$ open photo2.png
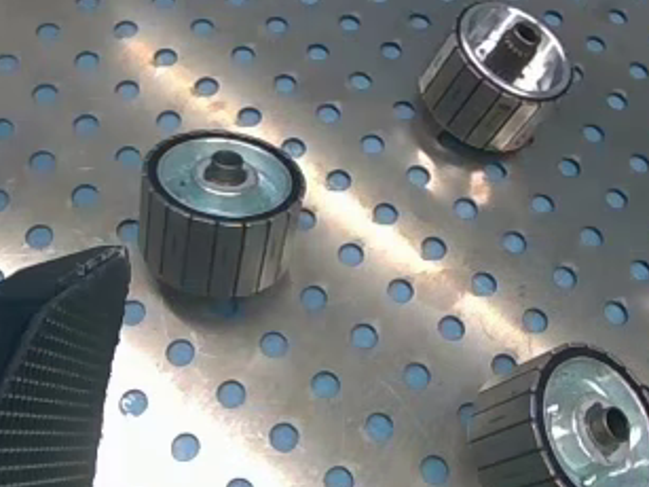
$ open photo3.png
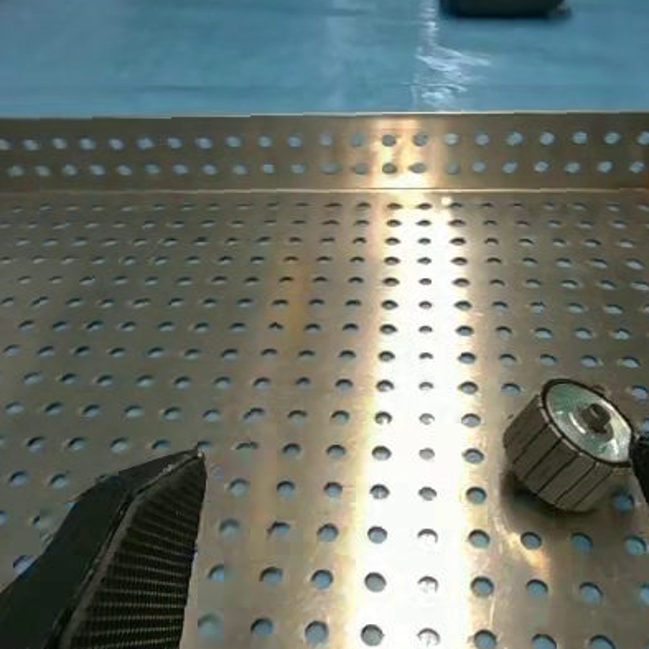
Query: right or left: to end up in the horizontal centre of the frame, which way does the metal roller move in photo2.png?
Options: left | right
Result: right
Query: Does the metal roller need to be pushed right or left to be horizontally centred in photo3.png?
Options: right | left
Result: left
